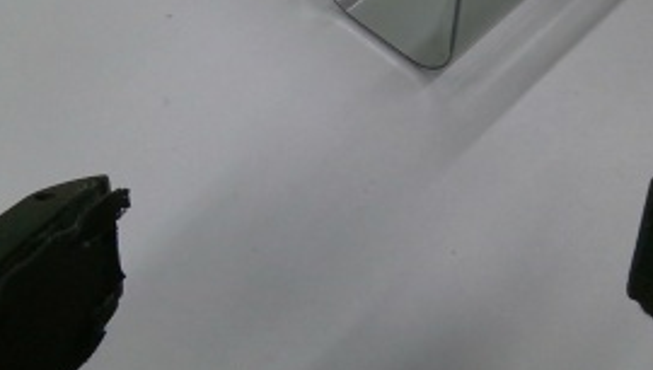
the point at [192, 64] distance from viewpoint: 19.5 cm
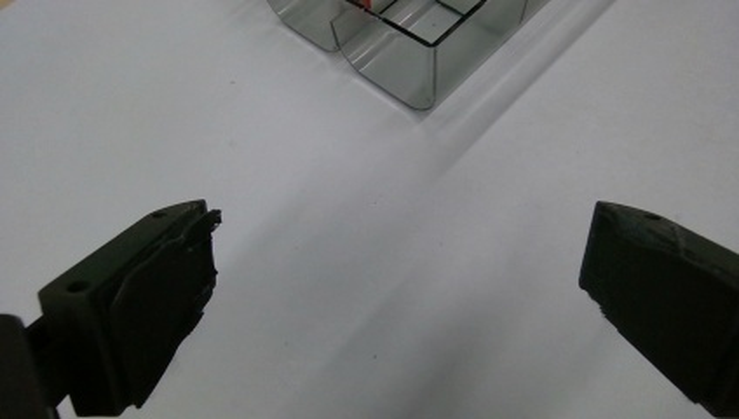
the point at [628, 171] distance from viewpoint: 15.1 cm
